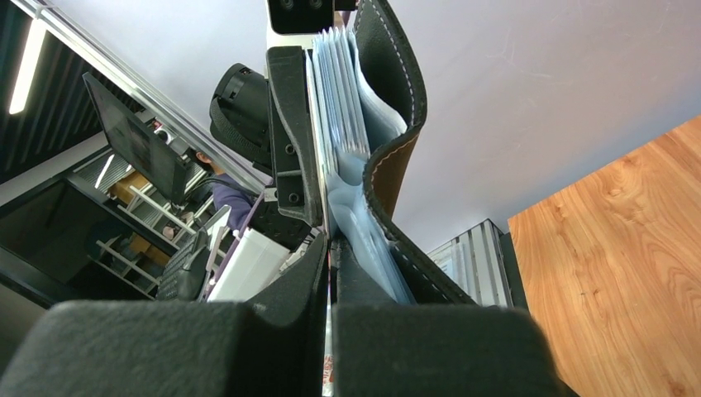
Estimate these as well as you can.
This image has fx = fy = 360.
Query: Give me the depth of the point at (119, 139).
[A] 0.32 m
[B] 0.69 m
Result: B
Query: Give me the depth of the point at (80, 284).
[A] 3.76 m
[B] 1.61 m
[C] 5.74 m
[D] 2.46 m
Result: A
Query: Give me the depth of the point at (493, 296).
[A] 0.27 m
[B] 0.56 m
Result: B
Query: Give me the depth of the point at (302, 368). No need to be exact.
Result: 0.06 m
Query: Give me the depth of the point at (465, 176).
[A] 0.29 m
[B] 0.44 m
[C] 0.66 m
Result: C
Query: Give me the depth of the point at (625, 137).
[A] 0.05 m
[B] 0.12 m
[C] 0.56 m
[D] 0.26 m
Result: C
